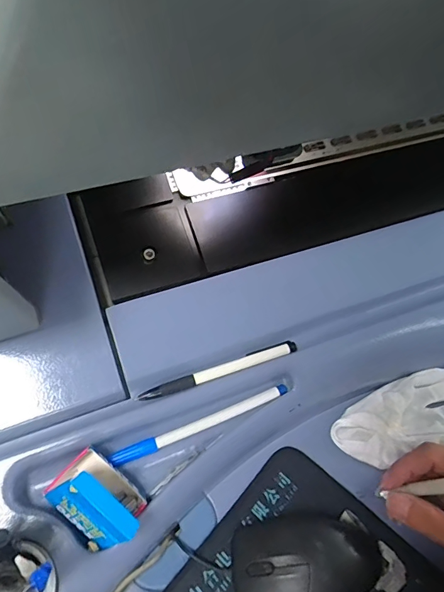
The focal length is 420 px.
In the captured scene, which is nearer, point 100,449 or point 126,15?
point 100,449

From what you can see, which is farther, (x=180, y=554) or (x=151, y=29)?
(x=151, y=29)

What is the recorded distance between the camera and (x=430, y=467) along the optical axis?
0.303 metres

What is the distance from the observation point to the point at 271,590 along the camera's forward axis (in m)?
0.291

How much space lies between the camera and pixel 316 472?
36.2 centimetres

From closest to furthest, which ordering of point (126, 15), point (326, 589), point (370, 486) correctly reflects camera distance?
point (326, 589) < point (370, 486) < point (126, 15)

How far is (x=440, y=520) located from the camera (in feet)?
0.938

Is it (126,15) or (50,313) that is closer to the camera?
(50,313)

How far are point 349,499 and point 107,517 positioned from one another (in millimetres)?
199

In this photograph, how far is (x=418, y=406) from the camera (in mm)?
394

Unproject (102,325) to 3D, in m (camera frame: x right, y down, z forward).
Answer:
(-0.092, 0.023, 0.323)

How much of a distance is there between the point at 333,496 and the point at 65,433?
0.731ft

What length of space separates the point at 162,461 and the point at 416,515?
18.6 centimetres

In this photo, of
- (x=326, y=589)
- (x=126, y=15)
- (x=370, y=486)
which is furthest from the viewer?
(x=126, y=15)

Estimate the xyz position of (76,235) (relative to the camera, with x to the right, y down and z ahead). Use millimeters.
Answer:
(-118, -49, 340)

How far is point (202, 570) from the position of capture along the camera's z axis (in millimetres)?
315

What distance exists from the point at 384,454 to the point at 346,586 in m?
0.112

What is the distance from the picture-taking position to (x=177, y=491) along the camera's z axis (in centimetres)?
35.1

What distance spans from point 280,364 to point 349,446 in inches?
4.09

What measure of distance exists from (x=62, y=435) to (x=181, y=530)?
0.122 metres

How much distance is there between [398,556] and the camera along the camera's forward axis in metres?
0.328

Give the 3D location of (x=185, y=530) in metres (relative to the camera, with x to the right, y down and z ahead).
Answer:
(-0.029, 0.187, 0.335)

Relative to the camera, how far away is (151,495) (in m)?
0.315
